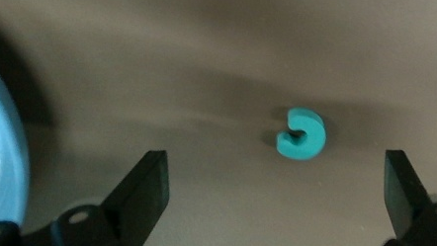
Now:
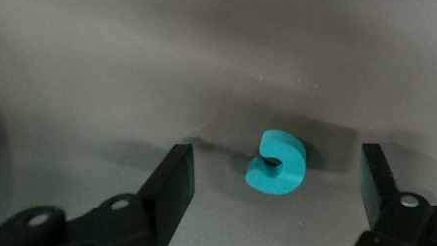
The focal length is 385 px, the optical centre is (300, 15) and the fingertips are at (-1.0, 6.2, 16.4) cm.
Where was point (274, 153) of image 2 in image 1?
[300, 126]
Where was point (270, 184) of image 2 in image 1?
[297, 151]
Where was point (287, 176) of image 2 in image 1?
[311, 144]
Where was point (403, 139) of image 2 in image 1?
[401, 111]
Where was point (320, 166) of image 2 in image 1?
[337, 134]
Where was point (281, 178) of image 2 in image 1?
[306, 146]
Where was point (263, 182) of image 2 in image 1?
[291, 150]
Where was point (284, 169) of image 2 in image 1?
[308, 138]
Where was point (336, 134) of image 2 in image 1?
[348, 109]
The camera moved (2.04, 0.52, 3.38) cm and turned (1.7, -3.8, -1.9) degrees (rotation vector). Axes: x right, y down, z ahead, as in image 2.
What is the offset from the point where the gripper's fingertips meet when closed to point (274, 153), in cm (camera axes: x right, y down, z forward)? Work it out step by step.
Match in image 1: (300, 126)
Lens distortion: small
With the camera's turn undone = (300, 126) rotated by (-1.7, 3.8, 1.9) degrees = (322, 139)
Parallax in x = 322 - 274 = 48 px
Pixels from centre = 322 - 300 = 22 px
Depth = (focal length × move right - pixels from centre × move ahead) / parallax = (385 × 2.04 - 22 × 3.38) / 48 = (785.4 - 74.36) / 48 = 711.04 / 48 = 14.8 cm
Right of the camera = (x - centre x) × depth / focal length = (274 - 300) × 14.8 / 385 = -1.0 cm
Down from the camera = (y - centre y) × depth / focal length = (153 - 15) × 14.8 / 385 = 5.3 cm
Offset = (right, down, depth) - fingertips = (-1.0, 5.3, 14.8) - (-1.0, 6.2, 16.4) = (0.0, -0.9, -1.6) cm
Between the fingers? yes
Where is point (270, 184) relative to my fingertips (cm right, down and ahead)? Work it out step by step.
Match in image 1: (297, 151)
Lens distortion: small
With the camera's turn undone = (297, 151) rotated by (-1.7, 3.8, 1.9) degrees = (318, 164)
Parallax in x = 318 - 270 = 48 px
Pixels from centre = 318 - 300 = 18 px
Depth = (focal length × move right - pixels from centre × move ahead) / parallax = (385 × 2.04 - 18 × 3.38) / 48 = (785.4 - 60.84) / 48 = 724.56 / 48 = 15.1 cm
Right of the camera = (x - centre x) × depth / focal length = (270 - 300) × 15.1 / 385 = -1.2 cm
Down from the camera = (y - centre y) × depth / focal length = (184 - 15) × 15.1 / 385 = 6.6 cm
Offset = (right, down, depth) - fingertips = (-1.2, 6.6, 15.1) - (-1.0, 6.2, 16.4) = (-0.2, 0.4, -1.3) cm
Between the fingers? yes
